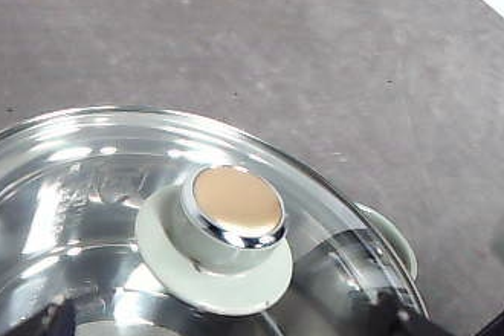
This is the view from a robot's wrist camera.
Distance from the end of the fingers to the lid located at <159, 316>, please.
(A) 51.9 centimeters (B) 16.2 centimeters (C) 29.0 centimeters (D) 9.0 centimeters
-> C
